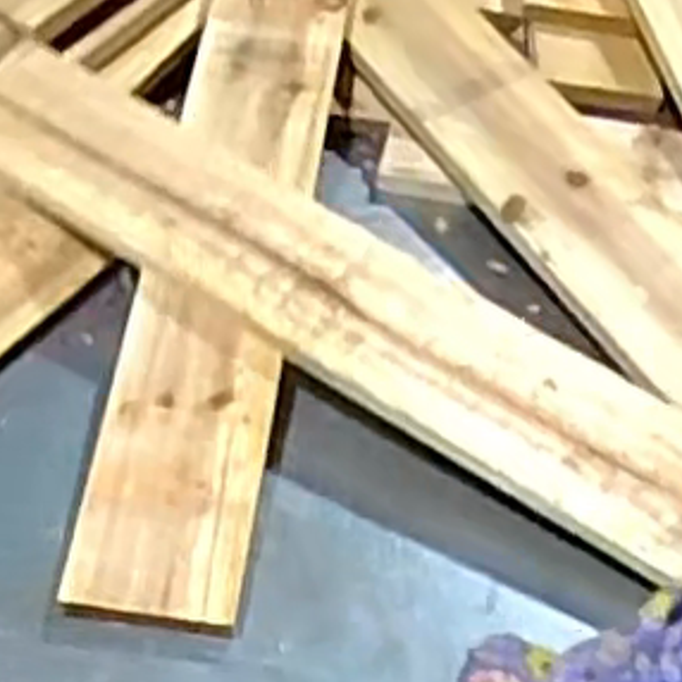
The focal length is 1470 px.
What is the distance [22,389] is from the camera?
75.1 cm

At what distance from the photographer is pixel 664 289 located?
2.509ft

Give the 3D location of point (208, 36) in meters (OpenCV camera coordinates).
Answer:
(-0.076, -0.175, 0.849)

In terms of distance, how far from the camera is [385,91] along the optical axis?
0.858 m

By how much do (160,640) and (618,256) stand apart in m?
0.314

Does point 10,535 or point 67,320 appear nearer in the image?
point 10,535

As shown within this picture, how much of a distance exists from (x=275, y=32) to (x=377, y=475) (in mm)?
281

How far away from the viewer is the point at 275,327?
723 millimetres

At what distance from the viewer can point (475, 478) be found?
0.702m

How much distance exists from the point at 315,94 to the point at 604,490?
0.976 feet

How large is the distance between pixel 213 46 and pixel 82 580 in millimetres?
339

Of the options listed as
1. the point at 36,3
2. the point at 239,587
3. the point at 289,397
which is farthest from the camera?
the point at 36,3

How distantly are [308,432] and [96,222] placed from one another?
154 mm

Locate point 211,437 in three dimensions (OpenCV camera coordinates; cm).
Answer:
(-6.2, 4.6, 70.4)

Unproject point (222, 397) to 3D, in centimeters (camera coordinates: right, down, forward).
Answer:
(-5.7, 2.7, 71.4)

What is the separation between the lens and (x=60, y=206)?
77.1 cm

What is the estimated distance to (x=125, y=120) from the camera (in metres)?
0.782

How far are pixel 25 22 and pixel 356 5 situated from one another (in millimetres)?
193

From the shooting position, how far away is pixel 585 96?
888 millimetres

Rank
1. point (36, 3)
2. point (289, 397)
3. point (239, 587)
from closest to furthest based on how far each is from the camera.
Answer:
point (239, 587), point (289, 397), point (36, 3)

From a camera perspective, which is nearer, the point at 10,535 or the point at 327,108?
the point at 10,535

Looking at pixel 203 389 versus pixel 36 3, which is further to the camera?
pixel 36 3

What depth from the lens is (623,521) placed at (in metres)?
0.667
